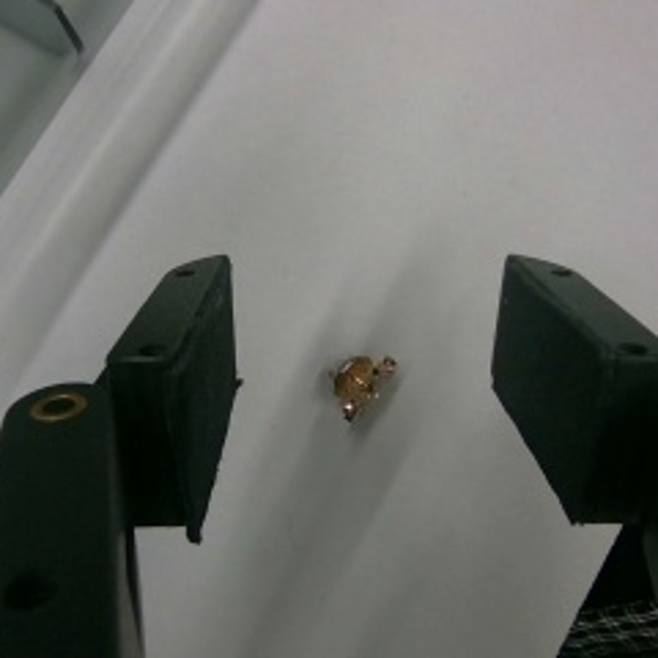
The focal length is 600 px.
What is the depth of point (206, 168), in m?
0.142
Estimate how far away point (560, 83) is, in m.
0.147
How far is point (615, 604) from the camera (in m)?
0.134
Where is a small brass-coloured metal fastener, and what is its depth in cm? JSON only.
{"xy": [360, 376], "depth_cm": 12.9}
